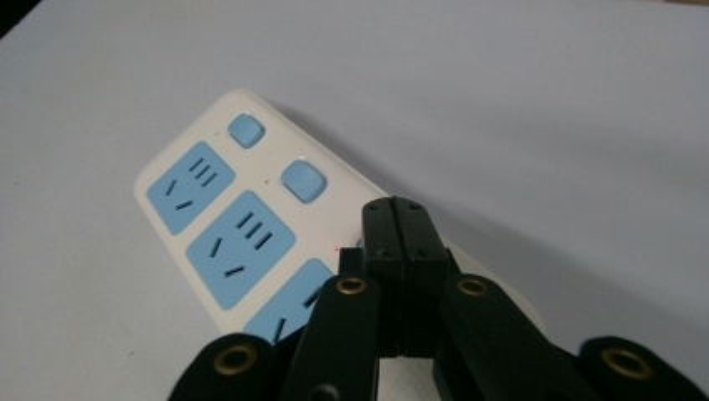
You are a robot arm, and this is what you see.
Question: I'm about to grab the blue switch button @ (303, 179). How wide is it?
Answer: It's about 1.1 cm across.

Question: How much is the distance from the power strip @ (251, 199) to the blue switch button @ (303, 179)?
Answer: approx 2.2 cm

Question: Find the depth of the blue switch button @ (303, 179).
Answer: Estimated at 13.2 cm.

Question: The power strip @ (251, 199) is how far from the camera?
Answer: The depth is 13.7 cm.

